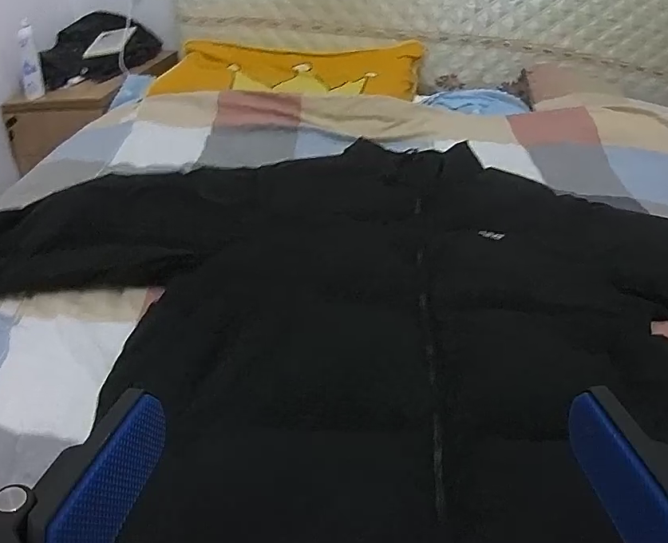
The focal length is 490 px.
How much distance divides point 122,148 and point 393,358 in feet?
2.329

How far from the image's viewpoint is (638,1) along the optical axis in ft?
3.059

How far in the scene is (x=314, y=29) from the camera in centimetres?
117.0

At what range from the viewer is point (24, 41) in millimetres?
1009

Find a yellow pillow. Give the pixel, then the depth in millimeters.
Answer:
(296, 66), 1070 millimeters

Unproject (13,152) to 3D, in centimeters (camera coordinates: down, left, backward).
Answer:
(-33.9, 96.4, -120.9)

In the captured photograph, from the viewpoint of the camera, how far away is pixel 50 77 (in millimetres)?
1153

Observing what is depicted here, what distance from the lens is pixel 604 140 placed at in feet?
2.860

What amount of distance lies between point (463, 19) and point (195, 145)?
73.6 cm

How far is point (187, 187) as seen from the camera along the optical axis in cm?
64.8

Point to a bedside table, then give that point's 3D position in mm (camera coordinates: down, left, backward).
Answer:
[57,114], at (-407, 751, -1118)

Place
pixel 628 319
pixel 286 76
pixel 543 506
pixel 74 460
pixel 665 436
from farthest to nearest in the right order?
pixel 286 76 → pixel 628 319 → pixel 665 436 → pixel 543 506 → pixel 74 460

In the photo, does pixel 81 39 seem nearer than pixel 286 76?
No

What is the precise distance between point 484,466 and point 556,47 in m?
1.116

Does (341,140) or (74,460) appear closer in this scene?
(74,460)

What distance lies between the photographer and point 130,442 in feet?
0.316

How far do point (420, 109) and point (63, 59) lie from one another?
104.7 cm

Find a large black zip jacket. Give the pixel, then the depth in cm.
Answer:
(376, 330), 48.5 cm

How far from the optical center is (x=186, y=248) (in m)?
0.590

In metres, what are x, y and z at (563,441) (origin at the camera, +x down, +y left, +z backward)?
(0.147, -0.191, -0.367)
